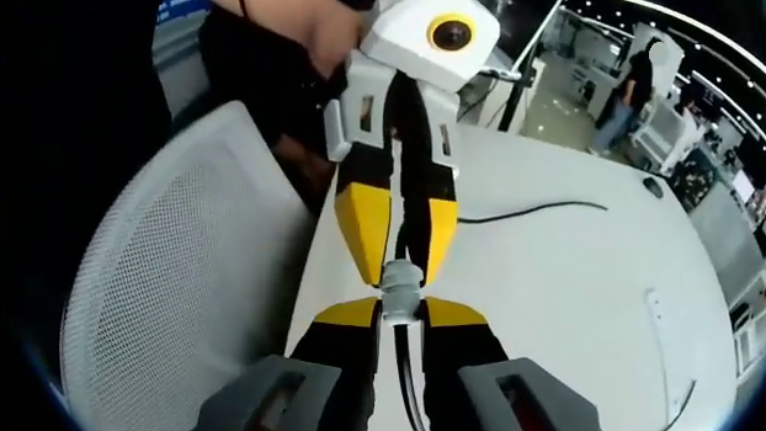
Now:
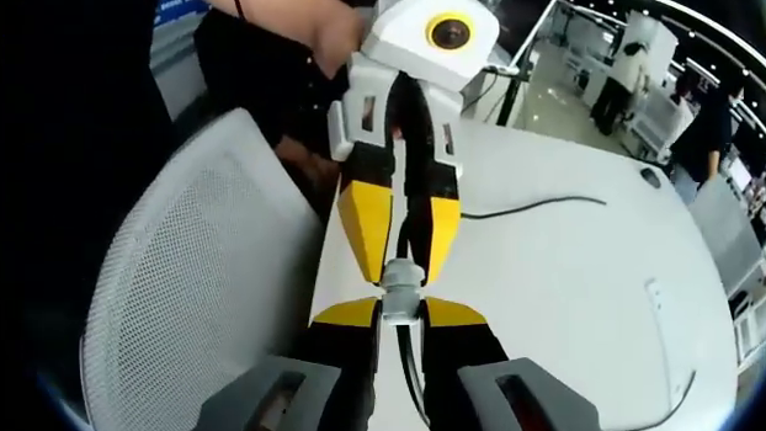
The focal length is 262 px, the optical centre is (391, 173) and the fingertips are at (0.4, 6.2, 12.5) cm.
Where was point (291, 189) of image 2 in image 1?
[284, 184]
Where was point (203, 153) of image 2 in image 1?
[196, 143]
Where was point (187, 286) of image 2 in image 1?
[173, 276]
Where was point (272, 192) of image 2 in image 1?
[265, 187]
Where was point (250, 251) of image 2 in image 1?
[239, 245]
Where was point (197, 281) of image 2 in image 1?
[183, 271]
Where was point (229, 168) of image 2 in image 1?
[222, 160]
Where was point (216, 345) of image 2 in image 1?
[198, 337]
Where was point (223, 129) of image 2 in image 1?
[218, 121]
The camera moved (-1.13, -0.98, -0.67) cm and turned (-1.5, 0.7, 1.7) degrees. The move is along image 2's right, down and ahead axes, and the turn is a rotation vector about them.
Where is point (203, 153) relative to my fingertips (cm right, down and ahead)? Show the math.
Same point in image 1: (196, 143)
Lens distortion: too large to triangulate
Depth by eye ≈ 21.9 cm
Right of the camera ≈ -19.4 cm
Down from the camera ≈ -2.1 cm
Offset = (right, down, depth) − fingertips = (-19.4, -2.1, 21.9) − (0.4, 6.2, 12.5) = (-19.8, -8.3, 9.4) cm
Would closing now pinch that exact spot? no
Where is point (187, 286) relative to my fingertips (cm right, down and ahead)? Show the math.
Same point in image 1: (173, 276)
Lens distortion: too large to triangulate
Depth by eye ≈ 17.8 cm
Right of the camera ≈ -19.8 cm
Down from the camera ≈ 10.9 cm
Offset = (right, down, depth) − fingertips = (-19.8, 10.9, 17.8) − (0.4, 6.2, 12.5) = (-20.2, 4.7, 5.3) cm
Would closing now pinch that exact spot? no
